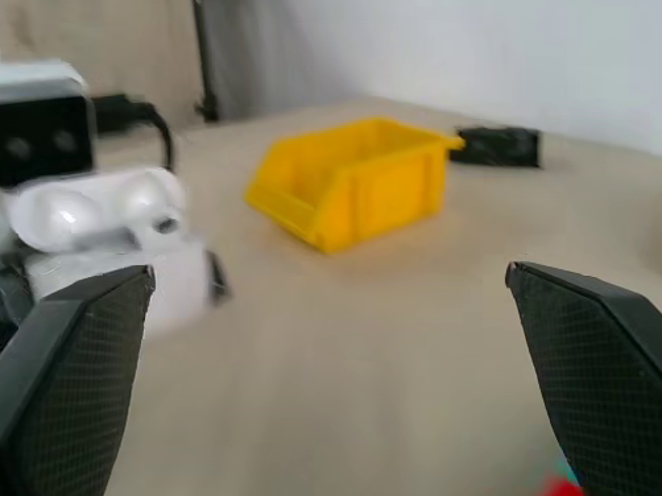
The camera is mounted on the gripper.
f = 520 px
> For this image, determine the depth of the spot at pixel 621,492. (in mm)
70mm.
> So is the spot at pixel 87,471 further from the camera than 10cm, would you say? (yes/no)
No.
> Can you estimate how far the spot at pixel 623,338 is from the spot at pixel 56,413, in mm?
73mm.
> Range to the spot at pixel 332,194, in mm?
436mm.
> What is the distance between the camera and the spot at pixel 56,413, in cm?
6.1cm.
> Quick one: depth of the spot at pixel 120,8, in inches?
36.6in.
